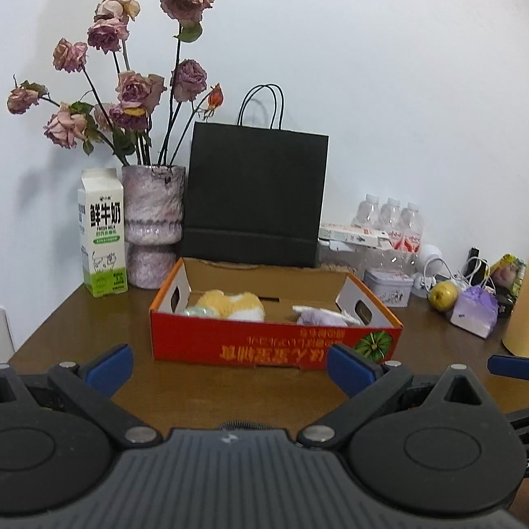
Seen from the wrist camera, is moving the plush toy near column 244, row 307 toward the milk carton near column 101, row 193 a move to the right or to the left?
Left
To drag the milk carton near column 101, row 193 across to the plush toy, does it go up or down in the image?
Down
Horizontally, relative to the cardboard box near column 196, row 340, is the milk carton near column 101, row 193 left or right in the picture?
Left
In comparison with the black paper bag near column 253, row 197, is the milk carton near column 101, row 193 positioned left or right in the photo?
Left
